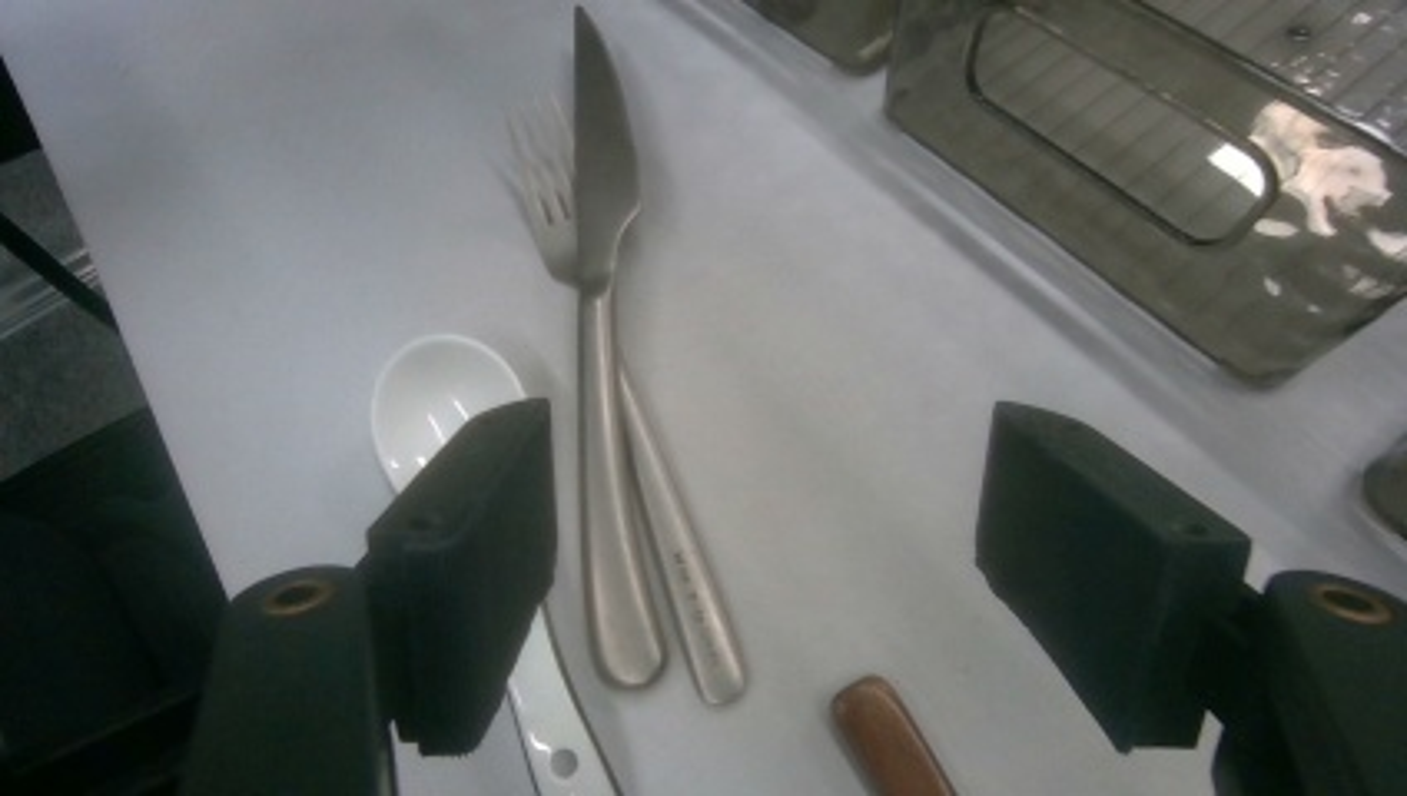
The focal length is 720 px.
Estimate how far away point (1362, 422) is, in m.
0.191
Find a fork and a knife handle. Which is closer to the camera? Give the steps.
Fork: at (539, 131), depth ≈ 26.4 cm
Knife handle: at (628, 645), depth ≈ 17.9 cm
Depths: 17.9 < 26.4
Answer: knife handle
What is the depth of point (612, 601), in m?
0.183
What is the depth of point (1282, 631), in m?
0.060
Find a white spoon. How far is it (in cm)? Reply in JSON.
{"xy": [446, 379], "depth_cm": 20.0}
